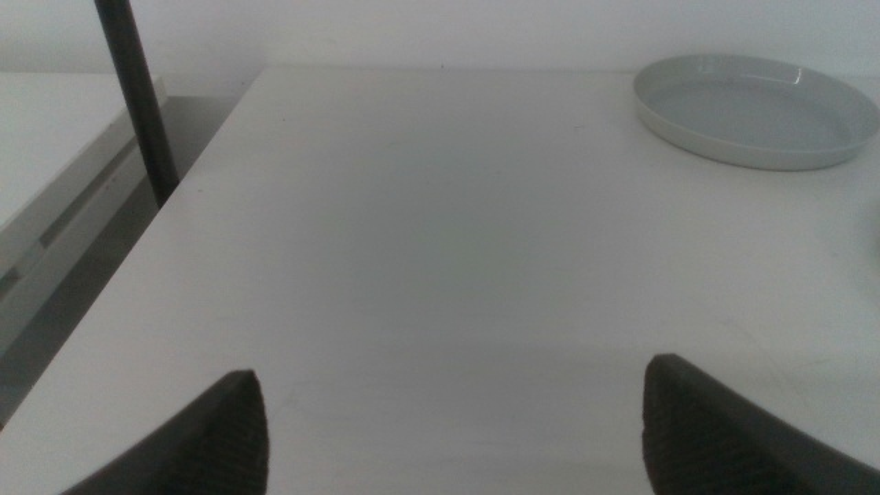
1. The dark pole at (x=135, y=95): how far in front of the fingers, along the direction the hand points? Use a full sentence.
In the gripper's forward direction, the gap from the tips to the dark pole at (x=135, y=95) measures 30.2 centimeters.
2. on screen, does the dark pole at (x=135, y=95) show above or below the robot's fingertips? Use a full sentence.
The dark pole at (x=135, y=95) appears above the robot's fingertips in the frame.
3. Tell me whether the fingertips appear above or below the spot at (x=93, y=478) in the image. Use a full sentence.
The fingertips appear above the spot at (x=93, y=478) in the image.
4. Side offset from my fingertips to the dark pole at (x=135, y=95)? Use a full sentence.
The lateral offset of the dark pole at (x=135, y=95) from the gripper fingertips is 19.3 centimeters to the left.
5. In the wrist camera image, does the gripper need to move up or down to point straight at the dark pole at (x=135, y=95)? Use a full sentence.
In the gripper's camera frame, the direction toward the dark pole at (x=135, y=95) is up.
